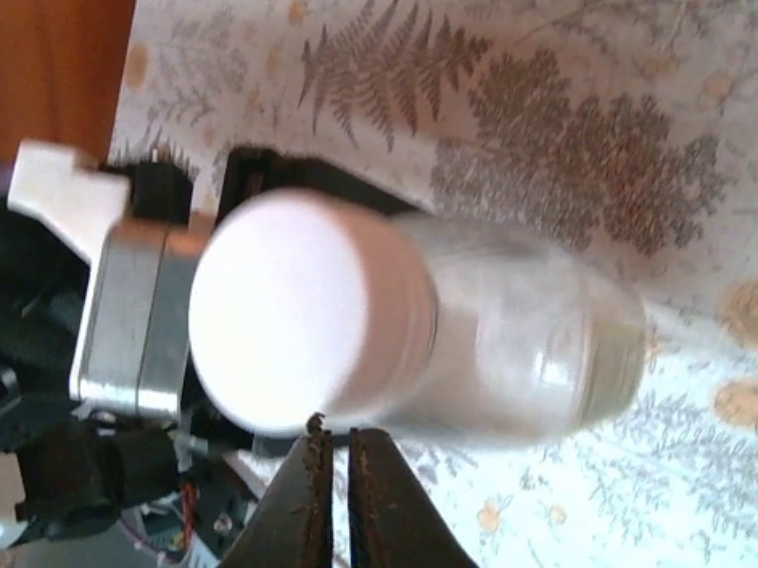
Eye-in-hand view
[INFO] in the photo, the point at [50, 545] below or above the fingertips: below
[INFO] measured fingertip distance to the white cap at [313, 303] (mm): 25
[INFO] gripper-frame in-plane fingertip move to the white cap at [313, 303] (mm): left by 4, then up by 21
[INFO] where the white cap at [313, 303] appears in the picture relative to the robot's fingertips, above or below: above
